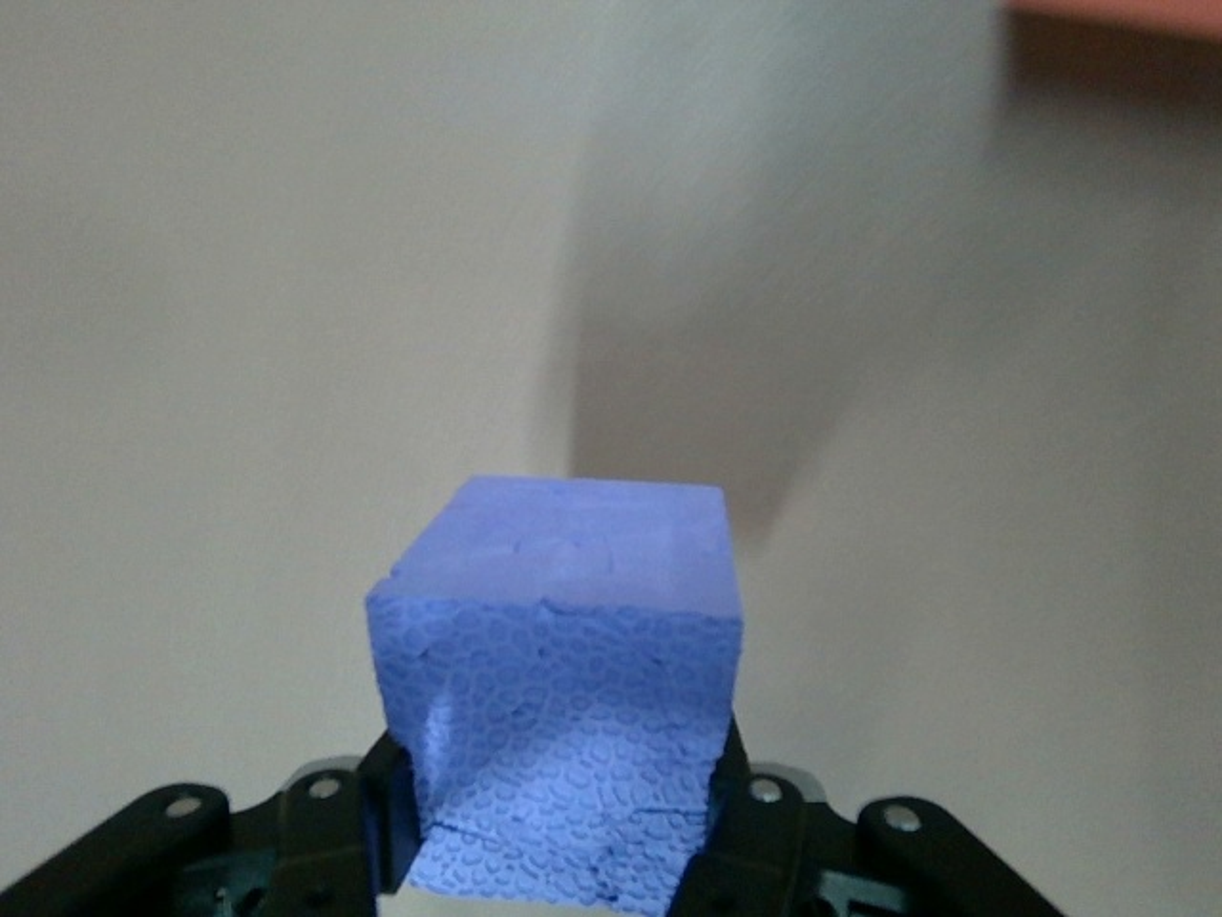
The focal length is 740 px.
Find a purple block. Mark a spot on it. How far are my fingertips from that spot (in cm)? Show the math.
Where the fingertips would meet: at (570, 746), depth ~ 16.4 cm
Purple block: at (558, 621), depth ~ 11.5 cm
Ahead = object depth - fingertip depth = 11.5 - 16.4 = -4.9 cm
Right of the fingertips ~ 0.1 cm
Down from the fingertips ~ -3.8 cm
Distance = sqrt(ahead**2 + right**2 + down**2) = sqrt((-4.9)**2 + 0.1**2 + (-3.8)**2) = 6.2 cm
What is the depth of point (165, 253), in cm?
23.2
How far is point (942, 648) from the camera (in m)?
0.227
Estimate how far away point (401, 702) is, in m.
0.123
